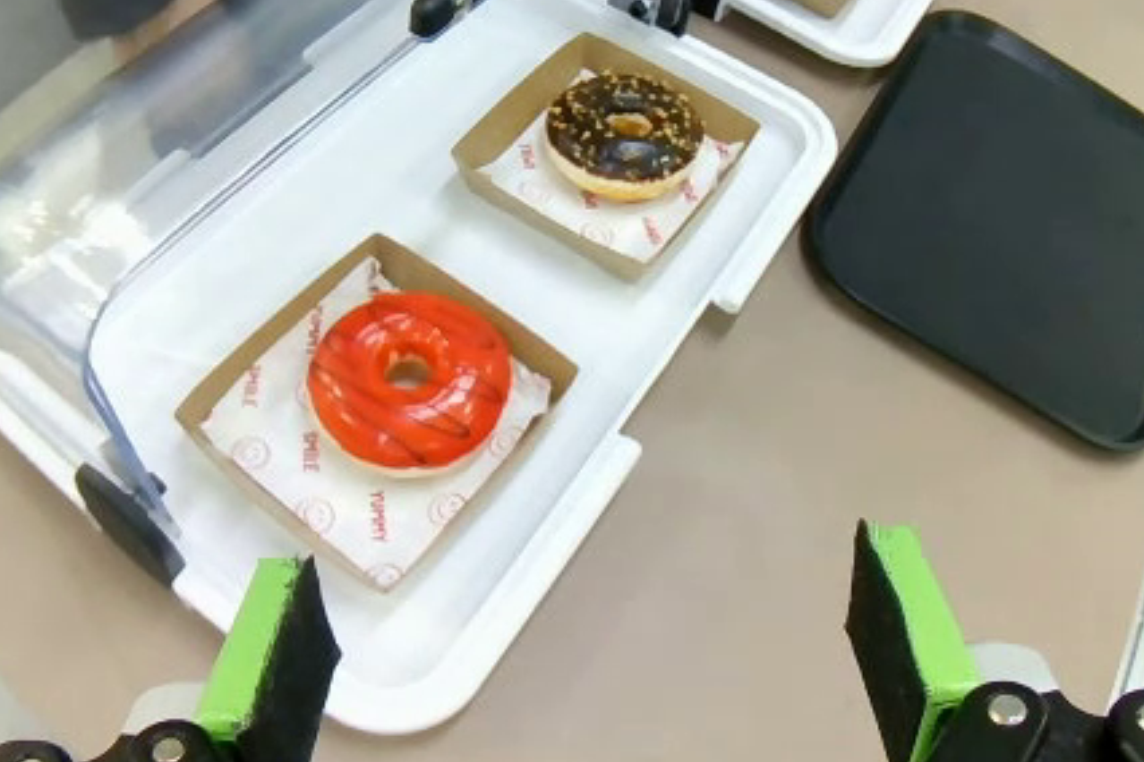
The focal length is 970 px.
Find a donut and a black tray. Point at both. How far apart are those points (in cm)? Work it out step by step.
Donut: pixel (412, 366), depth ≈ 45.1 cm
Black tray: pixel (1003, 210), depth ≈ 60.7 cm
Difference across the image ≈ 38.4 cm
Depth difference = 60.7 - 45.1 = 15.6 cm
Straight-line distance = sqrt(difference across the image^2 + depth difference^2) = sqrt(38.4^2 + 15.6^2) = 41.4 cm
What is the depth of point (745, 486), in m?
0.47
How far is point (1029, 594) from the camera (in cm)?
44.3
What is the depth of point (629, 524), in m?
0.45
